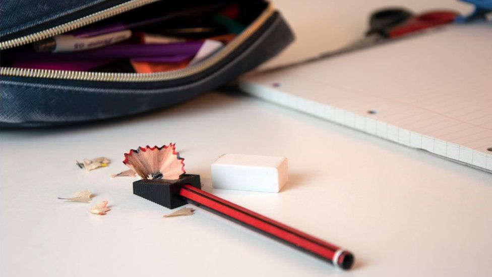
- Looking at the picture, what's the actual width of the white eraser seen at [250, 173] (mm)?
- approx. 17 millimetres
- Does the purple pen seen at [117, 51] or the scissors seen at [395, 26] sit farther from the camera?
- the scissors
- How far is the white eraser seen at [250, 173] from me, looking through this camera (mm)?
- approx. 458 millimetres
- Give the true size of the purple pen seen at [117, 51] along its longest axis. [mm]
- approx. 119 millimetres
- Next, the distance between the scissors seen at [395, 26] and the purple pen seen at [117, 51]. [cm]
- approx. 24.7 centimetres
